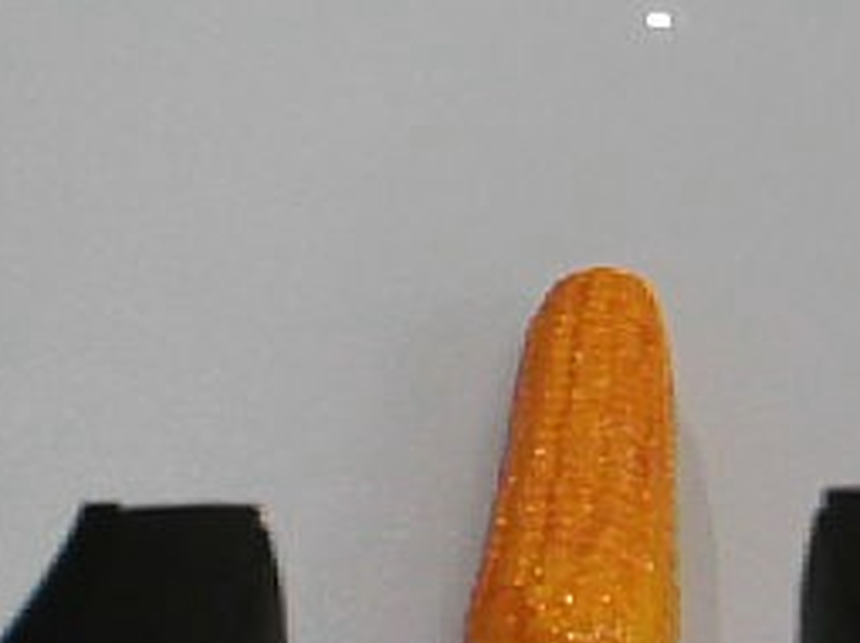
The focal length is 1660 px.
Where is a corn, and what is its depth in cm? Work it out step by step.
Pixel: (573, 593)
Edges: (501, 493), (676, 530)
Size in pixels = √((676 − 501)² + (530 − 493)²) = 179 px
Physical size ≈ 4.0 cm
Distance = focal length × physical size / size in pixels = 1660 × 4.0 / 179 = 37.1 cm
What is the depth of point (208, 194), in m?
0.500
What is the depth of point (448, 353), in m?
0.456
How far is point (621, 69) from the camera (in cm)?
55.0
